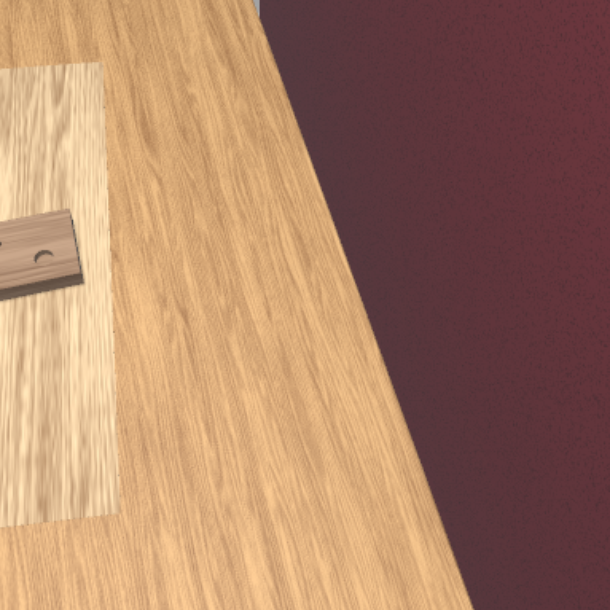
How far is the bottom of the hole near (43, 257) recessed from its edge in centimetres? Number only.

0.9

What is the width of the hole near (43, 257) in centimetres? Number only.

2.1

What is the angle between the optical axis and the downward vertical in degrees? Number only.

28

